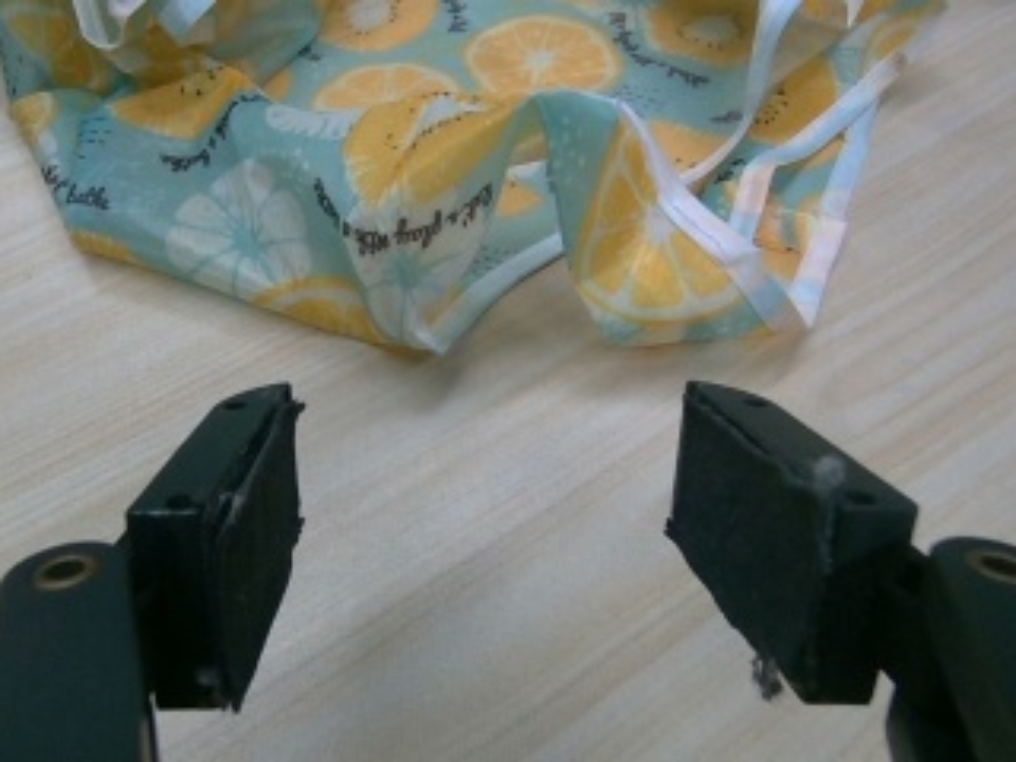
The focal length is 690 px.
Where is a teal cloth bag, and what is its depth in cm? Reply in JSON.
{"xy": [446, 144], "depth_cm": 14.1}
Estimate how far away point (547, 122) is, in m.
0.145
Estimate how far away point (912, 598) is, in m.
0.065
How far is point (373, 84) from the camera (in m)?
0.224
